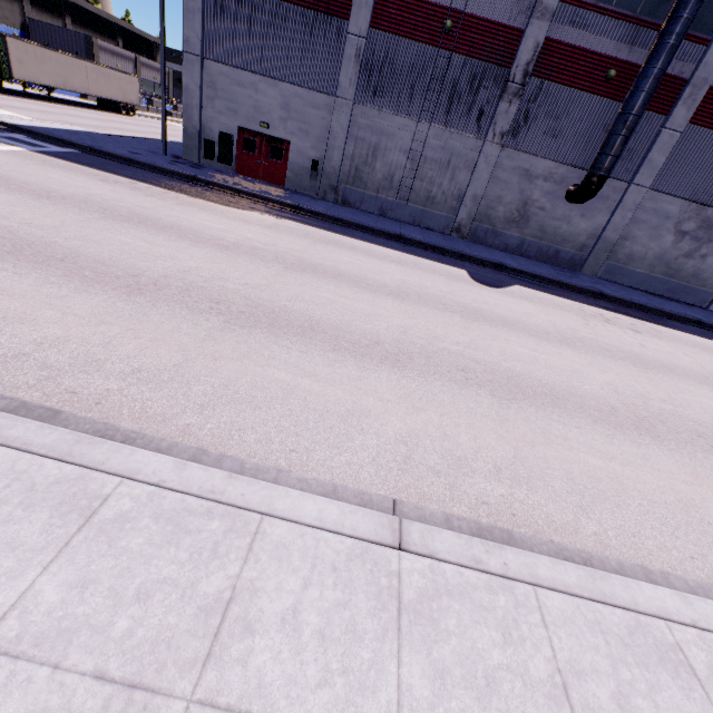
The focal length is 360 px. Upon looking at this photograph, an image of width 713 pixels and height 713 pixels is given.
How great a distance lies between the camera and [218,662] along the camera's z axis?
2236 millimetres

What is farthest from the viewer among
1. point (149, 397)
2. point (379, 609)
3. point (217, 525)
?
point (149, 397)

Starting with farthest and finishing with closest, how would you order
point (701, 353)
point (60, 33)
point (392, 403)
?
point (60, 33)
point (701, 353)
point (392, 403)

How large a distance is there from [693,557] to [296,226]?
46.0 feet

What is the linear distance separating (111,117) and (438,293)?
4027 cm

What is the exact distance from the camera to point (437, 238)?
730 inches

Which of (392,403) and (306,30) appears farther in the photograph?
(306,30)

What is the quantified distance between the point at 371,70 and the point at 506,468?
2038 centimetres

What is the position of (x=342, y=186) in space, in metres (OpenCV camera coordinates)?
(-0.80, -9.72, 20.39)

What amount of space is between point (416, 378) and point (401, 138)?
17452 millimetres

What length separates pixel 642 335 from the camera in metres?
13.0

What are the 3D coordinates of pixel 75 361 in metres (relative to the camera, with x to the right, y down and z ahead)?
(-3.62, 0.06, 4.59)

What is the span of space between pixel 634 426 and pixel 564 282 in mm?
12176

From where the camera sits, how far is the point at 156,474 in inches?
126

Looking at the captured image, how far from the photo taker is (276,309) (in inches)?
290

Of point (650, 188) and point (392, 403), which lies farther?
point (650, 188)

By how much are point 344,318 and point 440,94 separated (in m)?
16.5

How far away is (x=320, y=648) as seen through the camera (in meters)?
2.42

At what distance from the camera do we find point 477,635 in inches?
108

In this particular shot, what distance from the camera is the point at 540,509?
439 cm

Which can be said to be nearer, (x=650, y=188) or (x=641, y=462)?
(x=641, y=462)

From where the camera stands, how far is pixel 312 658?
2367 mm

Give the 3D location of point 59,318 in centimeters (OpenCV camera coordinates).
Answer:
(-440, -57, 529)
